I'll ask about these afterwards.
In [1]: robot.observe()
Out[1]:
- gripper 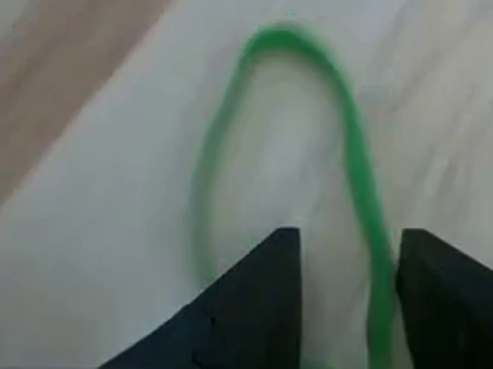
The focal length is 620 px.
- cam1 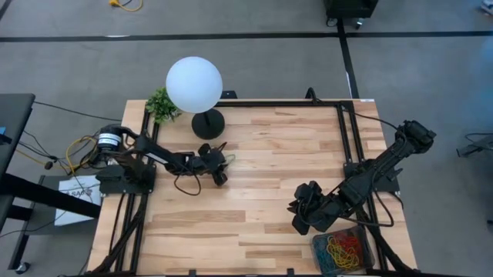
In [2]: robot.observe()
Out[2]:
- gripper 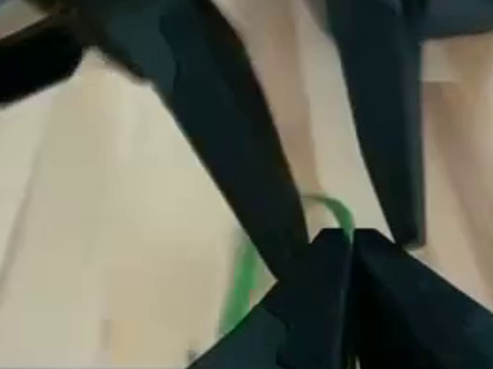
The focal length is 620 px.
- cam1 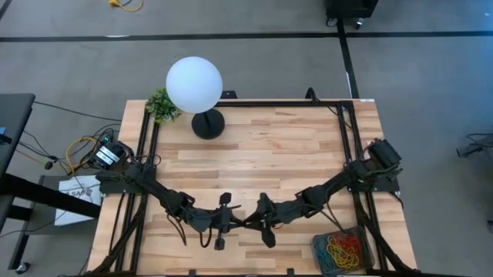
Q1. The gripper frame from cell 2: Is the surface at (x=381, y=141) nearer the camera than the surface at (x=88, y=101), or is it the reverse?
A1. surface at (x=381, y=141)

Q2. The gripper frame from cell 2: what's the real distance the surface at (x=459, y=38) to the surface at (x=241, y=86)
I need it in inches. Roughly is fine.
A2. 12

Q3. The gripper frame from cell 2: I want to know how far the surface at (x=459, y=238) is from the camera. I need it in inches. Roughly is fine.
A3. 10

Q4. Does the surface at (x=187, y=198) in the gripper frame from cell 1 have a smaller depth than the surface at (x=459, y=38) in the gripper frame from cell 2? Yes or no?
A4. Yes.

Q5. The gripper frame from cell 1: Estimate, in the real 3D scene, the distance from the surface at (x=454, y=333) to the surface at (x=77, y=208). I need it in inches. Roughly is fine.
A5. 3

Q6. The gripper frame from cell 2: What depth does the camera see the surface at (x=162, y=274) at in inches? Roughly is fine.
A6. 10

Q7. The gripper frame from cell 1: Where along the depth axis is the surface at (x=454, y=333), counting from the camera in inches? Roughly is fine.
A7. 3

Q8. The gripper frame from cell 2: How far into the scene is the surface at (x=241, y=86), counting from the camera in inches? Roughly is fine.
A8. 5

